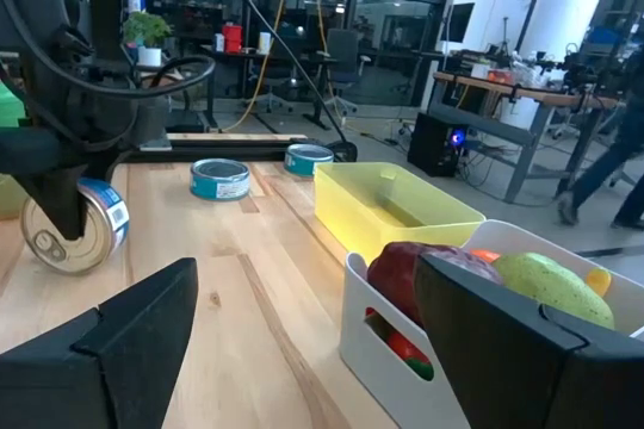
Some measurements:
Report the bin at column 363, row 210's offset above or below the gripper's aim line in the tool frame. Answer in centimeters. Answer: For the arm to point straight at the bin at column 363, row 210, its up/down shift in gripper coordinates is 8.3 cm down.
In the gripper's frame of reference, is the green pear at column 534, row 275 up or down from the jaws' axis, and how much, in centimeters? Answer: The gripper's vertical error to the green pear at column 534, row 275, expressed in its own frame, is 6.5 cm down.
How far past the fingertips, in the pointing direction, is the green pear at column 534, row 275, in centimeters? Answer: Along where the gripper points, the separation between its tips and the green pear at column 534, row 275 is 11.4 cm.
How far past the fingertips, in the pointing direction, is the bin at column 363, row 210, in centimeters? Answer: Along where the gripper points, the separation between its tips and the bin at column 363, row 210 is 27.9 cm.
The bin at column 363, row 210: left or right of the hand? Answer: From the hand's current position, the bin at column 363, row 210 is to the right.
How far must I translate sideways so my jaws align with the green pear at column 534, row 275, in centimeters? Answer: Measured left/right from the fingertips, the green pear at column 534, row 275 sits 15.0 cm to the right.
